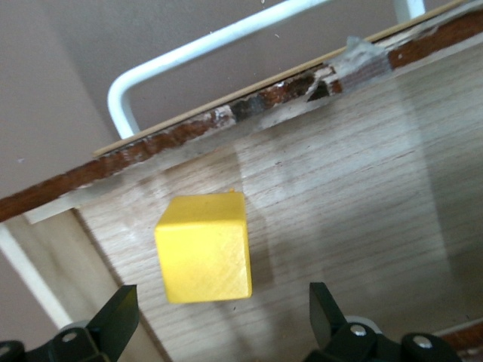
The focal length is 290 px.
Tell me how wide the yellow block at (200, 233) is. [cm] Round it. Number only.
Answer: 5
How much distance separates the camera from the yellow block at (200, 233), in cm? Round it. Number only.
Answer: 15
